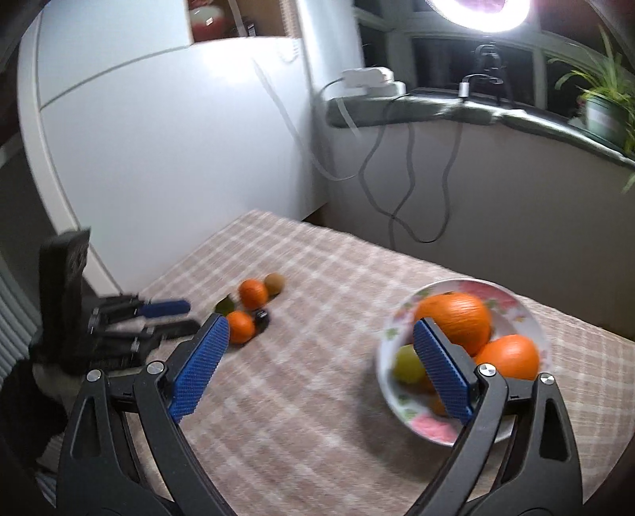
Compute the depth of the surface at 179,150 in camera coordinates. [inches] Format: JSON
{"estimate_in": 14.8}

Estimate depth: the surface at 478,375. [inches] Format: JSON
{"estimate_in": 2.6}

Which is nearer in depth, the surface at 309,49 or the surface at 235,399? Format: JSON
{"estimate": "surface at 235,399"}

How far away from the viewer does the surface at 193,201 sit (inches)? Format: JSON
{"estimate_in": 17.1}

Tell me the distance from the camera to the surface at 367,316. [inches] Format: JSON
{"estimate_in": 10.4}

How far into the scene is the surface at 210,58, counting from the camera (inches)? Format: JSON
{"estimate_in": 13.3}

